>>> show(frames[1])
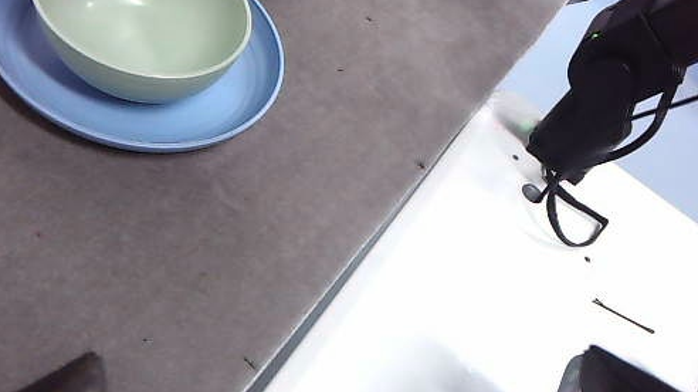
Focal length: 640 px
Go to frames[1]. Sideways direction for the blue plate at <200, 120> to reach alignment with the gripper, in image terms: right.
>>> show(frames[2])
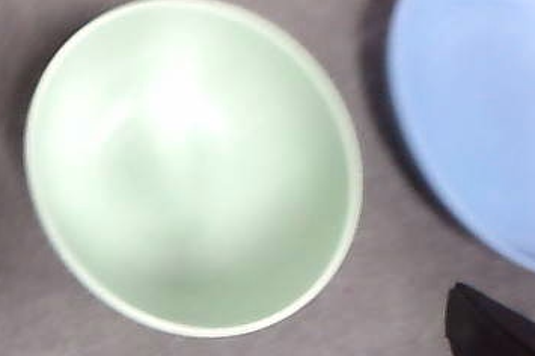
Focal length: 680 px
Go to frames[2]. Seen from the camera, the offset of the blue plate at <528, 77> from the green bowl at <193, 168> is 20 cm to the right, 5 cm up and 9 cm forward.
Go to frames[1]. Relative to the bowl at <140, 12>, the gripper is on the right.
